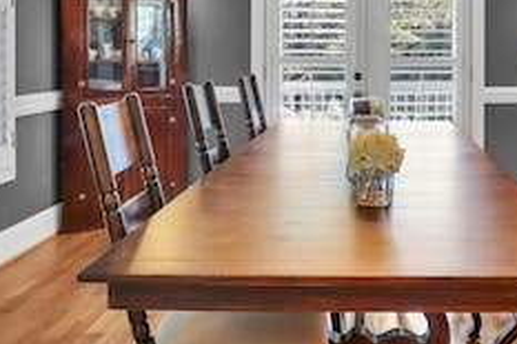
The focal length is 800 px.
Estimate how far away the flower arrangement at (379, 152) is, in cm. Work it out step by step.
Opposite edges: (348, 152), (404, 152)
Physical size ≈ 15.1 cm
Apparent size = 404 - 348 = 56 px
Depth = focal length * physical size / apparent size = 800 * 15.1 / 56 = 215.7 cm
